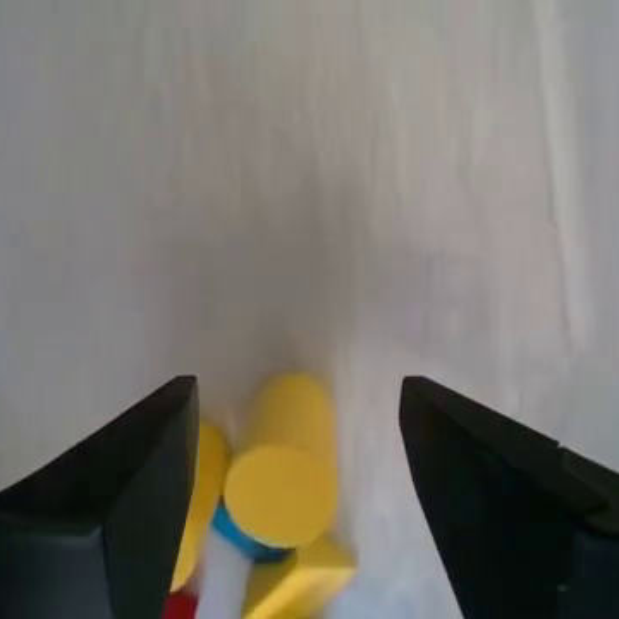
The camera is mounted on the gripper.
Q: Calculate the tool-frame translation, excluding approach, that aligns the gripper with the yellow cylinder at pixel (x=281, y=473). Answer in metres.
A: left 0.002 / down 0.039
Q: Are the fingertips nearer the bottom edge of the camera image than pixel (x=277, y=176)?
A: yes
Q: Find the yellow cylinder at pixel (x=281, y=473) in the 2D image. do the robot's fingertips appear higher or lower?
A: higher
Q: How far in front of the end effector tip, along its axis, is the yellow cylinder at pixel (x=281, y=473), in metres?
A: 0.030
